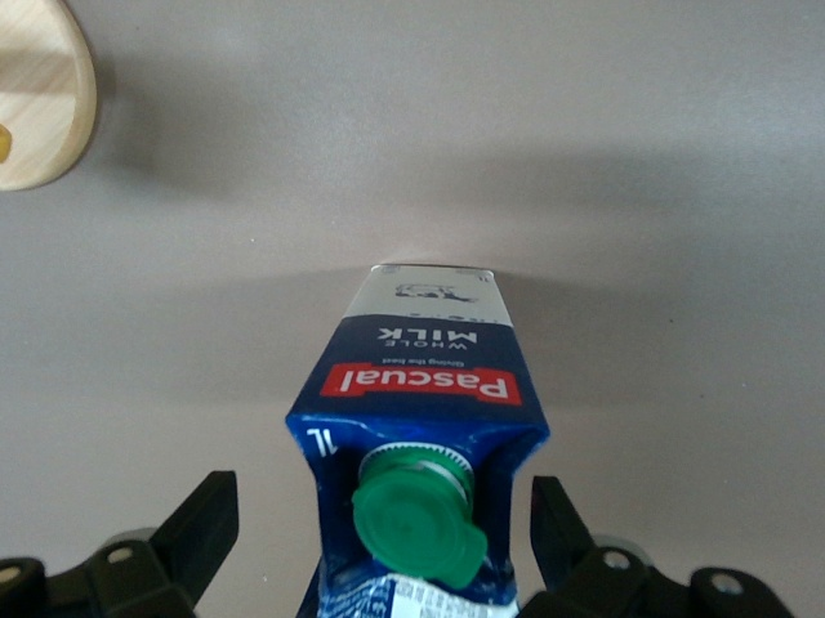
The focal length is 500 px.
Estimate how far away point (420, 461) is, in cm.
12.7
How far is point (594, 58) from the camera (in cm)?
27.1
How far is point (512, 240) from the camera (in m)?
0.302
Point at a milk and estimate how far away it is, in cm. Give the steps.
Pixel: (419, 425)
Opposite edges: (295, 440), (544, 440)
Span in the image = 544 − 295 = 249 px
Real span ≈ 6.7 cm
Distance from the camera = focal length × real span ÷ span in the image = 500 × 6.7 ÷ 249 = 13.5 cm
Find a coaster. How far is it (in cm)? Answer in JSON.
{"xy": [45, 92], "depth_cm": 27.7}
